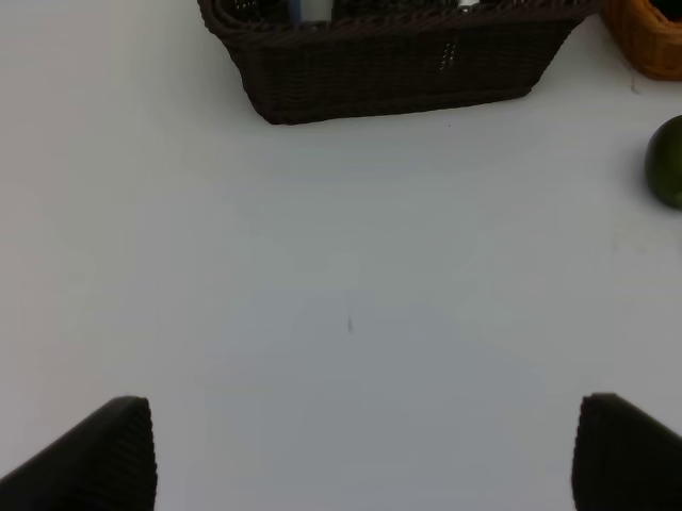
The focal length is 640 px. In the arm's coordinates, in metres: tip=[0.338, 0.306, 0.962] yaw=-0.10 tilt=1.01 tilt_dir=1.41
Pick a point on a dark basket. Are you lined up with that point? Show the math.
Dark basket: pixel (394, 64)
Going straight down, the gripper lands: below the picture
Gap right in the picture ≈ 0.054 m
Gap up in the picture ≈ 0.354 m
Picture right, in the arm's axes = (cos(yaw), sin(yaw)) = (cos(-0.10), sin(-0.10)) = (0.995, -0.100)
Picture up, in the arm's axes = (-sin(yaw), cos(yaw)) = (0.100, 0.995)
Move = gap right × picture right + gap up × picture up = 0.054 × (0.995, -0.100) + 0.354 × (0.100, 0.995) = (0.089, 0.347) m
Goal = tip + move = (0.338, 0.306) + (0.089, 0.347) = (0.427, 0.653) m
Length of the move = √(0.089² + 0.347²) = 0.358 m
Lined up (within 0.02 m)? 0.358 ≥ 0.02, so no
